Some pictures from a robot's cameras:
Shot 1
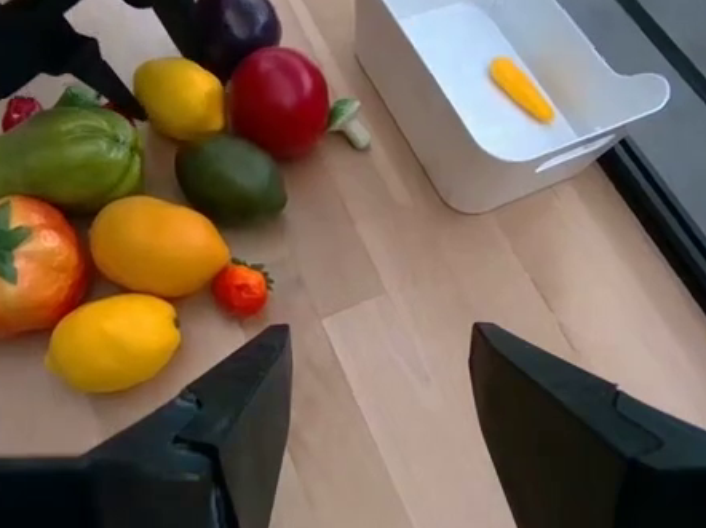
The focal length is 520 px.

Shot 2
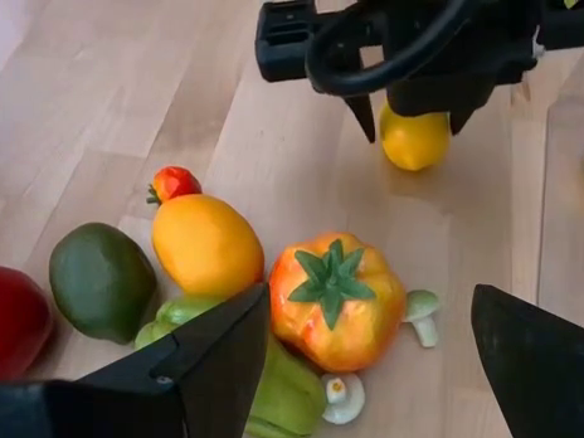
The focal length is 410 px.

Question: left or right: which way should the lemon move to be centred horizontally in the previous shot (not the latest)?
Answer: Right

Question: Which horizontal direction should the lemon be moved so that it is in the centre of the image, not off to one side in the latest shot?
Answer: Left

